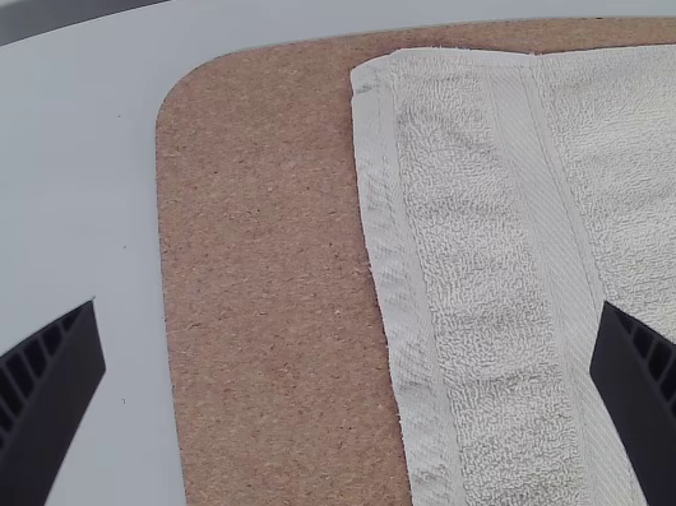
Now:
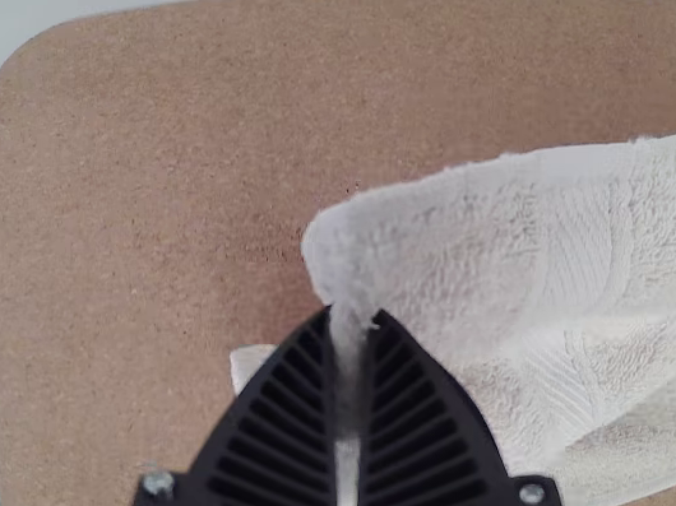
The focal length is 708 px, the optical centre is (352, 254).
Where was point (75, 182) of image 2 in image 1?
[266, 208]
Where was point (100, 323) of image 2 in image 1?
[303, 343]
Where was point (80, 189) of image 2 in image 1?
[272, 214]
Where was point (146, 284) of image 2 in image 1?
[349, 305]
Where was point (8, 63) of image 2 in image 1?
[174, 92]
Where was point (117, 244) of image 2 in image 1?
[317, 267]
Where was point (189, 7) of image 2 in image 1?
[359, 42]
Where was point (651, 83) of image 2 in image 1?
out of view
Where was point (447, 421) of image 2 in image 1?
on the gripper
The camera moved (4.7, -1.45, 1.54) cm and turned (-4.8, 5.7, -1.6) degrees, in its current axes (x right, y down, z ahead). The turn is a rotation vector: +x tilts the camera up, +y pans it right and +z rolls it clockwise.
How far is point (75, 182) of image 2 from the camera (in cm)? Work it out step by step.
In image 1: (266, 208)
Lens distortion: too large to triangulate
Depth ≈ 25.3 cm
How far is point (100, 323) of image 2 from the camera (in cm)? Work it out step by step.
In image 1: (303, 343)
Lens distortion: too large to triangulate
Depth ≈ 23.8 cm
